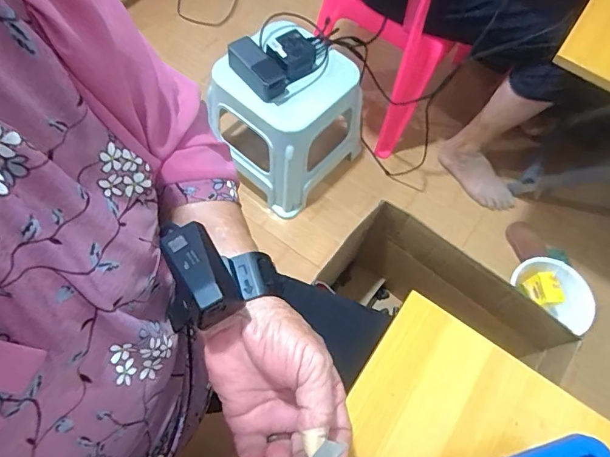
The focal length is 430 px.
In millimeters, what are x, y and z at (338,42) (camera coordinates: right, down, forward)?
(74, -418, 962)

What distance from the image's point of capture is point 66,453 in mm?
282

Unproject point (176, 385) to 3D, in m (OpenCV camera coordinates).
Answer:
(-0.112, 0.137, 0.373)

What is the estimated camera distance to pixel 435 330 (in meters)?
0.420

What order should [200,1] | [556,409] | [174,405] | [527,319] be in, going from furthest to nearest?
[200,1] → [527,319] → [556,409] → [174,405]

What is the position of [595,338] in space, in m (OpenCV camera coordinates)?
(0.679, 0.256, 1.001)

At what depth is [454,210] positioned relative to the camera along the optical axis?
1105 millimetres

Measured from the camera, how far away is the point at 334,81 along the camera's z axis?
90.7cm

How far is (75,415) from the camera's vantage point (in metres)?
0.283

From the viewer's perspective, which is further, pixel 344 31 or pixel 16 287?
pixel 344 31

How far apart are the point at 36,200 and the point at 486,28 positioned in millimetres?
861

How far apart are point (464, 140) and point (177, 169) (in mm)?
928

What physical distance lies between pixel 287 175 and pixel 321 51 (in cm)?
27.1

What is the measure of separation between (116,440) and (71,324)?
0.370ft

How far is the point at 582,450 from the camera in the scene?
0.336m

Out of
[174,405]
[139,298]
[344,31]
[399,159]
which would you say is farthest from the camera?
[399,159]

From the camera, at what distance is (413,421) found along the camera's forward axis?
387 millimetres

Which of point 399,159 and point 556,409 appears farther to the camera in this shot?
point 399,159

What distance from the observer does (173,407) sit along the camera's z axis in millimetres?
373

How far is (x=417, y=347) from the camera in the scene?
0.413 meters

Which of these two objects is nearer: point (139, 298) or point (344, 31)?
point (139, 298)

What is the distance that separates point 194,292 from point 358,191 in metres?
0.876

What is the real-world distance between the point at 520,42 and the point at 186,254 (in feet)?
2.628
